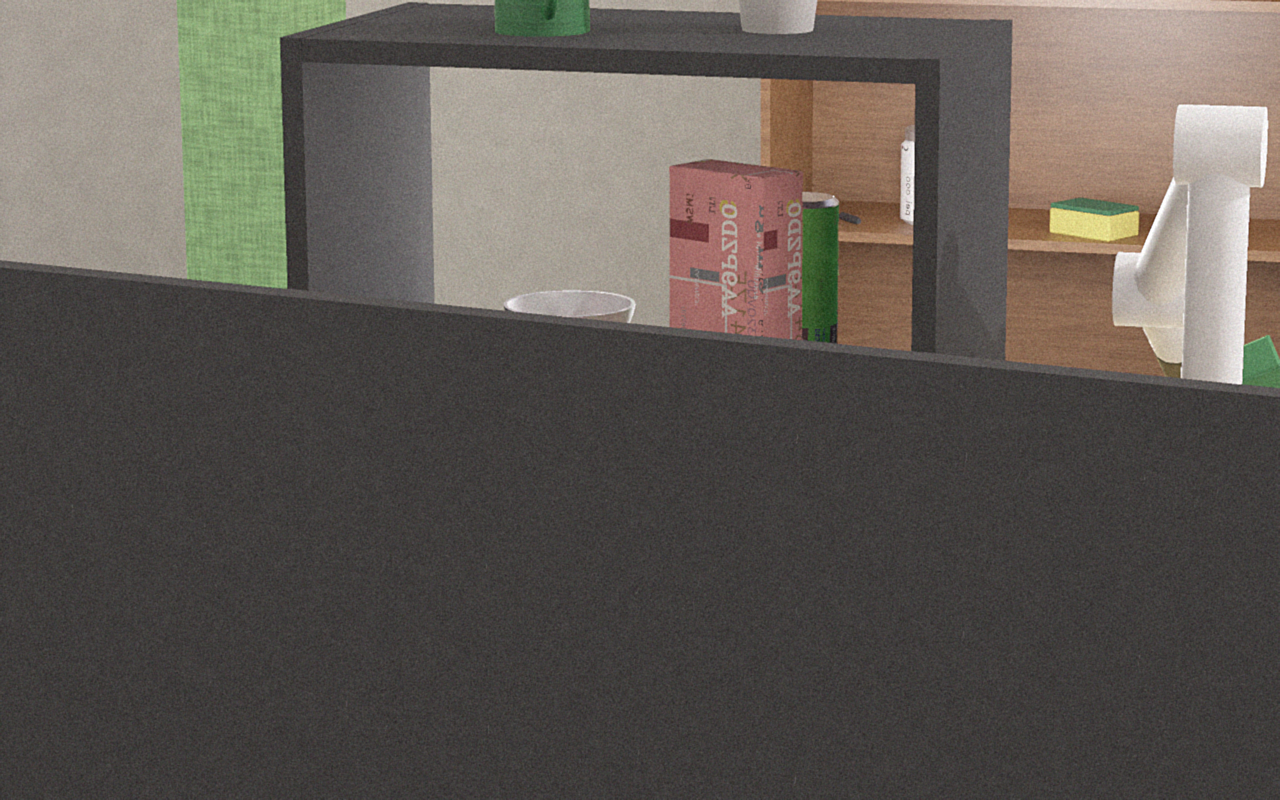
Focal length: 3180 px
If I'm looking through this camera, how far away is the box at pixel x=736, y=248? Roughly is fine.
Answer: Roughly 8 feet
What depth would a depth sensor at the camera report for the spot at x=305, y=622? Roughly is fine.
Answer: Roughly 6 feet
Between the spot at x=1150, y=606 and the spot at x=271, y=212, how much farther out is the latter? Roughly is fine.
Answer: Roughly 10 feet
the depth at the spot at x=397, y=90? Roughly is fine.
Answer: Roughly 8 feet
